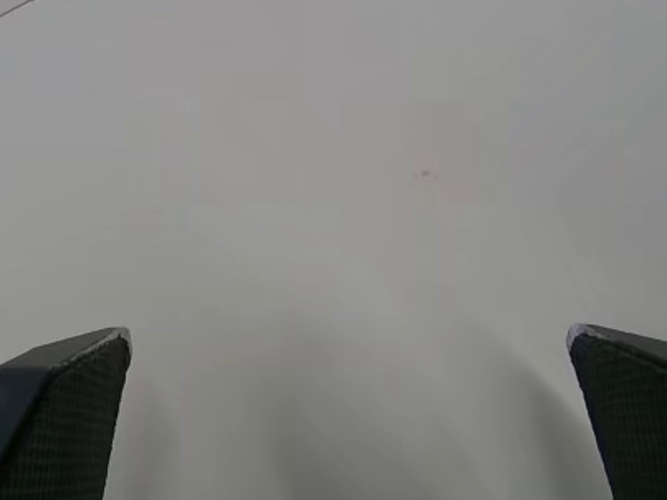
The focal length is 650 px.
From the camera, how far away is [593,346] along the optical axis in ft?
0.320

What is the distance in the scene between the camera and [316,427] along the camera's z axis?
11.8cm

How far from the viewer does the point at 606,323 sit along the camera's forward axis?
12.4cm

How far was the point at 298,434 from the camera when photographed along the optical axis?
0.117 m

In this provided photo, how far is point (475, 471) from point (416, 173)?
6.9 centimetres

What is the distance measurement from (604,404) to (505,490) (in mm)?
24

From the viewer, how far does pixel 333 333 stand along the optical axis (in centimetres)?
12.9

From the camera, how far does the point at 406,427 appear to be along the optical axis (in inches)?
4.58

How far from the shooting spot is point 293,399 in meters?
0.121

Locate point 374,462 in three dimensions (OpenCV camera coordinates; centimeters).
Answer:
(0.7, 3.7, 11.3)

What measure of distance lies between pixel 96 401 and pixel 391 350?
0.194 feet

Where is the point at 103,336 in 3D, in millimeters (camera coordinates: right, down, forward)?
(-34, 13, 94)

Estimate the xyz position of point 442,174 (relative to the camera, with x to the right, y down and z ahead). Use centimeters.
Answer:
(2.5, -1.7, 15.0)

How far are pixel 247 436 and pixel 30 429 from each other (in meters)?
0.058

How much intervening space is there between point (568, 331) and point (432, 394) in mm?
27

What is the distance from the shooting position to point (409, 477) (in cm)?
11.1

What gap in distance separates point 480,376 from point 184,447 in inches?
2.20

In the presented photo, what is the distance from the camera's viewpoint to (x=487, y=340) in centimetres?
12.4
